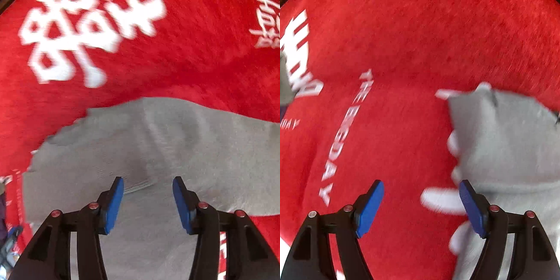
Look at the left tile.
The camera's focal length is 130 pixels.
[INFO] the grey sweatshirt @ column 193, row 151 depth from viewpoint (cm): 14.5
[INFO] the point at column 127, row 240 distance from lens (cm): 12.9
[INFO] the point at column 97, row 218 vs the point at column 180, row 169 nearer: point at column 97, row 218
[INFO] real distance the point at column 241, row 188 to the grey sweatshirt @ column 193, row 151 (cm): 7.4
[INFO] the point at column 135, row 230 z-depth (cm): 13.1
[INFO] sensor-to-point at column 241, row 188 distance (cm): 10.7
